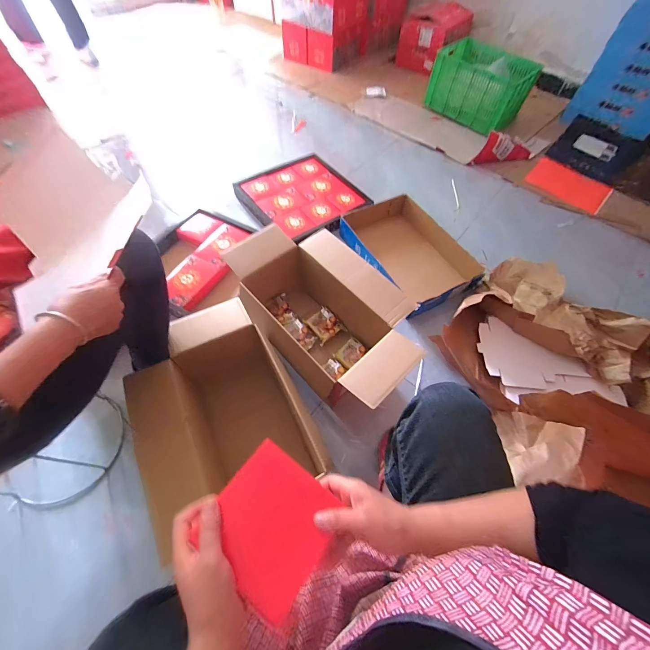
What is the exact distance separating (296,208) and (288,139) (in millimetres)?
977

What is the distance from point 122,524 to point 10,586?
22.6 cm

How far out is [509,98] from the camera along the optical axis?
161.6cm

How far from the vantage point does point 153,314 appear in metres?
0.642

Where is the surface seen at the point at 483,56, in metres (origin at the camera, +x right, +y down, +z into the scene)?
(0.867, -1.465, 1.640)

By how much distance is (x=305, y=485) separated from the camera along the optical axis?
1.245ft

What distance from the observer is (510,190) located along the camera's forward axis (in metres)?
1.501

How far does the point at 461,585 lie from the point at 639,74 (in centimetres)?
244.2

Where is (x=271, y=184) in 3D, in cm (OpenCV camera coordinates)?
(-23.4, -61.6, 131.9)

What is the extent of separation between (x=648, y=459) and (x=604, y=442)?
0.076m

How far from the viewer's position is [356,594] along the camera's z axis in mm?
388

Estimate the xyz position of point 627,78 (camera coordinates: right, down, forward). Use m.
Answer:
(1.558, -1.267, 1.545)

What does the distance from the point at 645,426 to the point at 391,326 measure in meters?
0.586

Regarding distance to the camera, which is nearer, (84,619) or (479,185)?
(84,619)

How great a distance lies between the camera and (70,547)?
67.1 cm

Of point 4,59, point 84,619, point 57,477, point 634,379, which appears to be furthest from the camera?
point 4,59

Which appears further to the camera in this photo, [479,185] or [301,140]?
[301,140]

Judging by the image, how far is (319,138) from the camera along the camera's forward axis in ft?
5.953

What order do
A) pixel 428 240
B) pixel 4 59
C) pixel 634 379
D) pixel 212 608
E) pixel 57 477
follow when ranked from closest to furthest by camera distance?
pixel 212 608 → pixel 57 477 → pixel 634 379 → pixel 428 240 → pixel 4 59

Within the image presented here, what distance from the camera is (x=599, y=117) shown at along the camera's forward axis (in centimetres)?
167.9

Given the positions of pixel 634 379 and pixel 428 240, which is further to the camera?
pixel 428 240

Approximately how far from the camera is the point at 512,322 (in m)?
0.960

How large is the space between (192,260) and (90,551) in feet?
2.770
